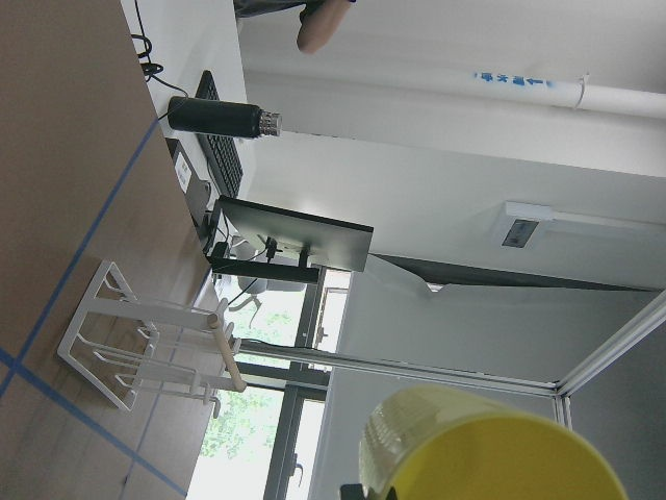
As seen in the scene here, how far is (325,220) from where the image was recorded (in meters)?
0.954

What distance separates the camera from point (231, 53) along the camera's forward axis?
1.322 metres

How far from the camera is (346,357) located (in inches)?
52.36

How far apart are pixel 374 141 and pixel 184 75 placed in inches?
54.44

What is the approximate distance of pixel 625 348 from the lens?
3.417 ft

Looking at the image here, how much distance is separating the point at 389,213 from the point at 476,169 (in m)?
0.561

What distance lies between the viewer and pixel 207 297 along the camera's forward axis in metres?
1.083

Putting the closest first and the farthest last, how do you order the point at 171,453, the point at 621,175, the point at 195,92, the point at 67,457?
the point at 67,457
the point at 171,453
the point at 195,92
the point at 621,175

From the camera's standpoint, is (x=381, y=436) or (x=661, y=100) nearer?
(x=381, y=436)

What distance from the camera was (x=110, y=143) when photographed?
609 millimetres

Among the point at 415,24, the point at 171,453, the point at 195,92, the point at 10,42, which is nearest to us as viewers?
the point at 10,42

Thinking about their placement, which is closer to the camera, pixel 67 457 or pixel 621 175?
pixel 67 457

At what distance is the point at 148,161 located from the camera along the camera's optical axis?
0.713m

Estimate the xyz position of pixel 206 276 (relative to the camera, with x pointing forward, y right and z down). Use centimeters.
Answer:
(104.8, -27.5, 5.1)

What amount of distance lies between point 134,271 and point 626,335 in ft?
3.184

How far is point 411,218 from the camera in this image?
2754mm

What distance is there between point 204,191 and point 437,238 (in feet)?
6.585

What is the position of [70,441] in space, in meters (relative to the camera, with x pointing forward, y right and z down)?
(0.608, -0.332, 0.237)

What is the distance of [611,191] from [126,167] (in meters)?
2.374

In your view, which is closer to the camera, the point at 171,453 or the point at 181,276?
the point at 181,276

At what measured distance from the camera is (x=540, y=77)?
264.2 centimetres

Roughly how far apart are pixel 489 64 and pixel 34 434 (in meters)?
2.690

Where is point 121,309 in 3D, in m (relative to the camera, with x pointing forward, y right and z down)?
(0.583, -0.256, 0.069)
